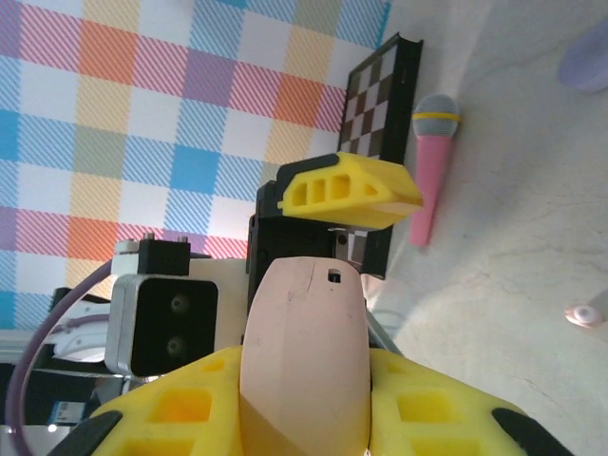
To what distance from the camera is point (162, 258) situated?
17.0 centimetres

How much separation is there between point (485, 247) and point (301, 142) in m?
0.478

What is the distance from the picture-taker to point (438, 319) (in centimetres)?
42.2

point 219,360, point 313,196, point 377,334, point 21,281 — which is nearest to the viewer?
point 219,360

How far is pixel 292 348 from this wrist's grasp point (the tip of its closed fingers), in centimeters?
1.9

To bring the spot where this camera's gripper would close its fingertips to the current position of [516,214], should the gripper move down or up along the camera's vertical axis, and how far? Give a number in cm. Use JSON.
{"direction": "up", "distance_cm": 4.9}

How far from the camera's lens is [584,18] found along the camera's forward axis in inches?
11.97

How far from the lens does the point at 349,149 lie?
25.43 inches

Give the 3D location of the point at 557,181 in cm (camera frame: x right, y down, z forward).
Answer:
(21.3, -3.9, 30.5)

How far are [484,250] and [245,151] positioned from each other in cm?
50.9

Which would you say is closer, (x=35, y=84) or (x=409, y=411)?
(x=409, y=411)

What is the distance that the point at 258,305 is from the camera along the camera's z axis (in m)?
0.086

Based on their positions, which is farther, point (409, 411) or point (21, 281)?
point (21, 281)

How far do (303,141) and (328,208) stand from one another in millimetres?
637

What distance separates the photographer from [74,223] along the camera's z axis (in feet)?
2.357

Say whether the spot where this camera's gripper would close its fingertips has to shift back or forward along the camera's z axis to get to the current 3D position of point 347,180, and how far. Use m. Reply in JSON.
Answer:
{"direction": "forward", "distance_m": 0.061}

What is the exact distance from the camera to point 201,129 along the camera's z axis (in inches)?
28.25

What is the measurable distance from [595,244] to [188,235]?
2.209 ft

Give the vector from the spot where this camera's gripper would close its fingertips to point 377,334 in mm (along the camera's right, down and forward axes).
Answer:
(112, 118, 449)

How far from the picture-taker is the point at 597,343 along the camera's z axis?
10.18 inches

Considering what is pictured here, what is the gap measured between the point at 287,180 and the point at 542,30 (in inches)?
12.86

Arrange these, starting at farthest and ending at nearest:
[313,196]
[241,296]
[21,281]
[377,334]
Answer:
1. [21,281]
2. [377,334]
3. [241,296]
4. [313,196]

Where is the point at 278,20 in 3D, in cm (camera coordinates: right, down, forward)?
(-3.9, -38.9, 69.0)

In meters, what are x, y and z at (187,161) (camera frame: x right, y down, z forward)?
(-0.219, -0.134, 0.729)

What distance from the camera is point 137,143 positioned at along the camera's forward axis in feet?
2.297

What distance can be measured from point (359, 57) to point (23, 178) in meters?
0.677

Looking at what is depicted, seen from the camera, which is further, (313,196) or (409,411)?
(313,196)
